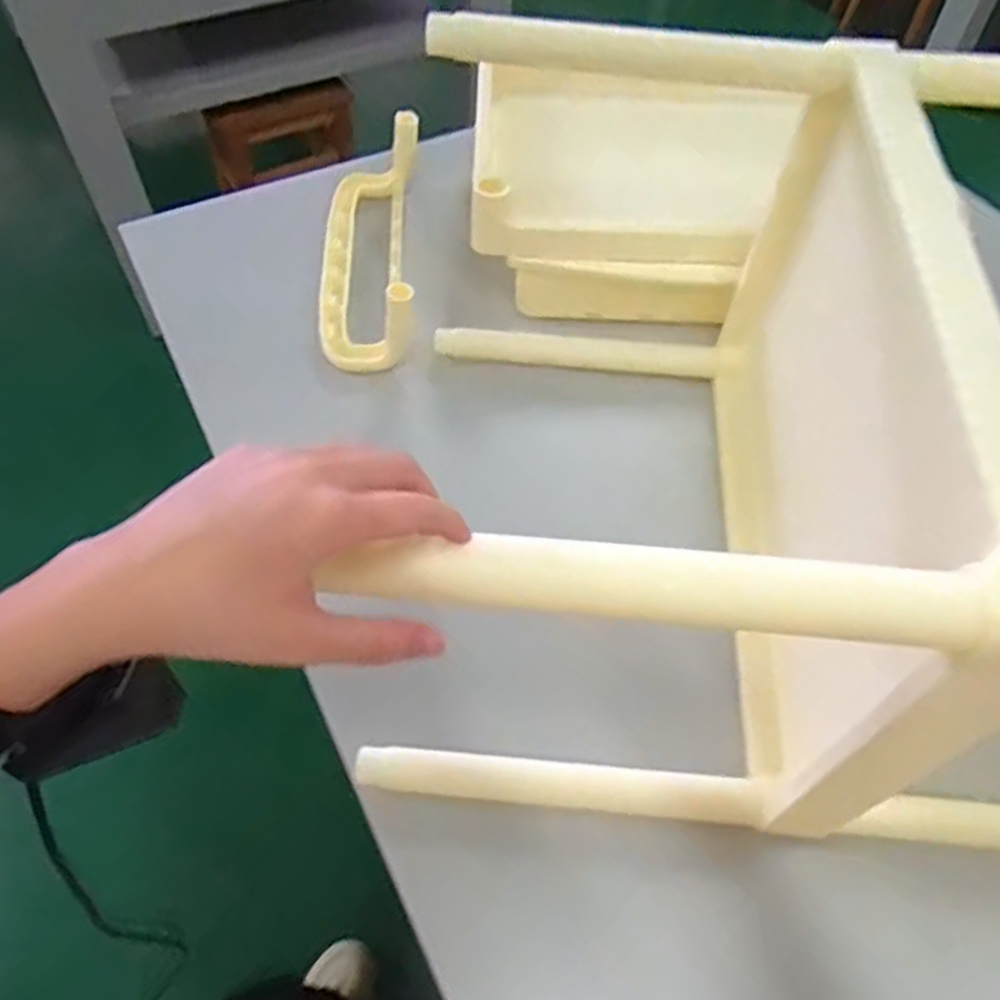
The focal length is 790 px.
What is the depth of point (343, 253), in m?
0.832
